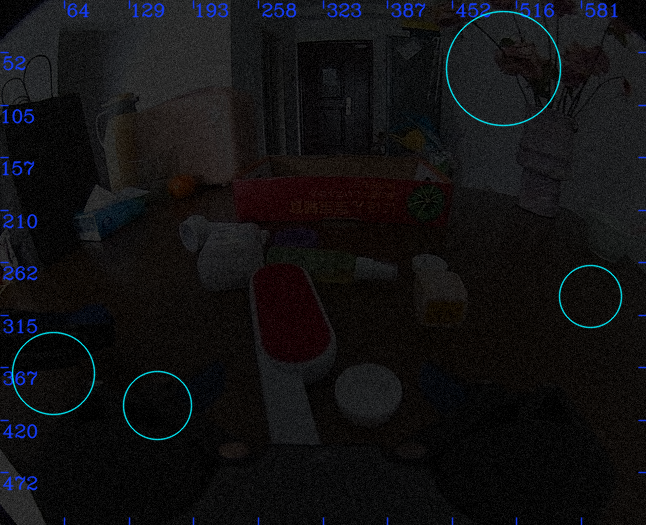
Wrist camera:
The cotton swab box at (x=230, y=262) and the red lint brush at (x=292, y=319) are 109 millimetres apart.
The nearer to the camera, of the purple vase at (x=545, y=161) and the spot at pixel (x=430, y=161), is the purple vase at (x=545, y=161).
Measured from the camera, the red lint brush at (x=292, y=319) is 213 millimetres away.
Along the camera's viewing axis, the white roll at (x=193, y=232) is 348 millimetres out.
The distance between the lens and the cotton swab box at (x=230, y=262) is 283 millimetres.
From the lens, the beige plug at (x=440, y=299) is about 227 millimetres away.
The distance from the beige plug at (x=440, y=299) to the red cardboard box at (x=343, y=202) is 242 millimetres.
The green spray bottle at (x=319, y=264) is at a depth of 287 millimetres.
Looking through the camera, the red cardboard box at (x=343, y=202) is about 418 millimetres away.
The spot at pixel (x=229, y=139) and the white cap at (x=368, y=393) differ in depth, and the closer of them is the white cap at (x=368, y=393).
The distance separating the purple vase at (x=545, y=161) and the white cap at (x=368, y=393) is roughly 607 millimetres.
